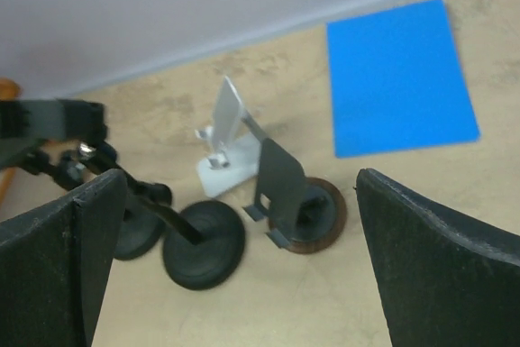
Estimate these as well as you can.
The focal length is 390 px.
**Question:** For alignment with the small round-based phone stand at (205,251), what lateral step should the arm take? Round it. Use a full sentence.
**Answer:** The left/right gap between the gripper fingers and the small round-based phone stand at (205,251) measures 5 cm left.

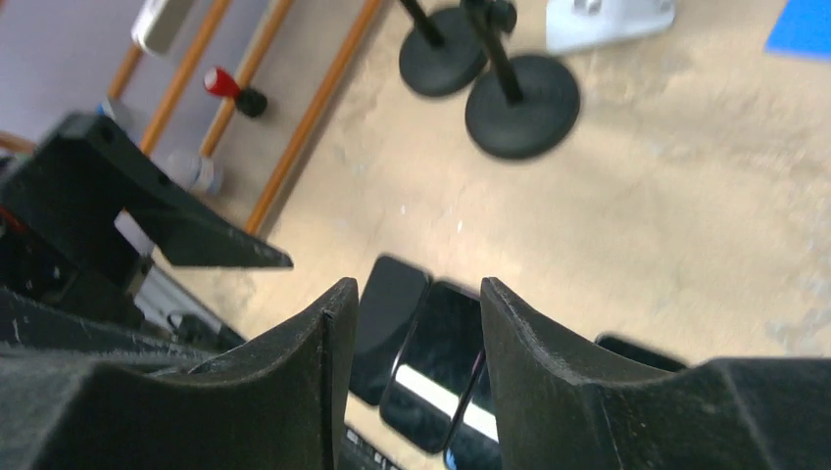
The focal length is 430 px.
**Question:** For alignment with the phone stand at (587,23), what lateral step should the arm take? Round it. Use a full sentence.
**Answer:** The left/right gap between the gripper fingers and the phone stand at (587,23) measures 16 cm right.

